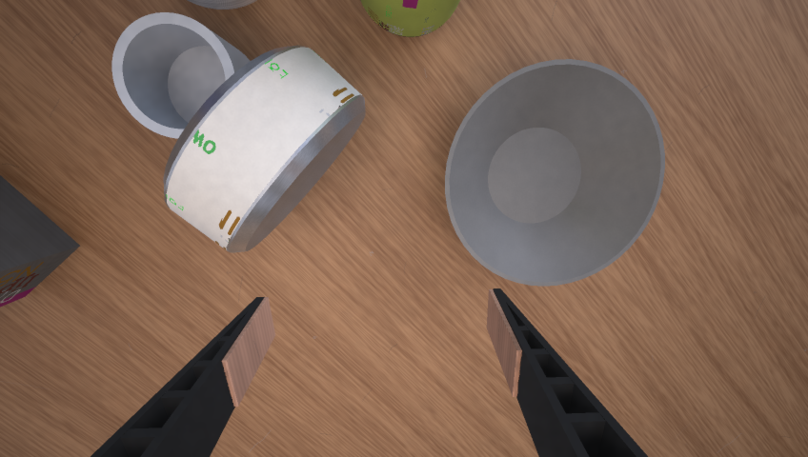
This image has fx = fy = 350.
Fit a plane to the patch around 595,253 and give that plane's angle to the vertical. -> 45 deg.
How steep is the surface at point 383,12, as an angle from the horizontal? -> 90 deg.
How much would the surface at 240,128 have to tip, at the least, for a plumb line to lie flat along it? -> 77 deg.
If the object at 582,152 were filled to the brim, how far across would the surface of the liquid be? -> 10cm.
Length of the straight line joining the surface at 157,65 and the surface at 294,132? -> 11cm.
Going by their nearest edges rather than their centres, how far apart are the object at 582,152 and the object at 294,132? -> 4cm.
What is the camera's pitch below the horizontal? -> 77 deg.
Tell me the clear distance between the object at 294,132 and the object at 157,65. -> 1cm.
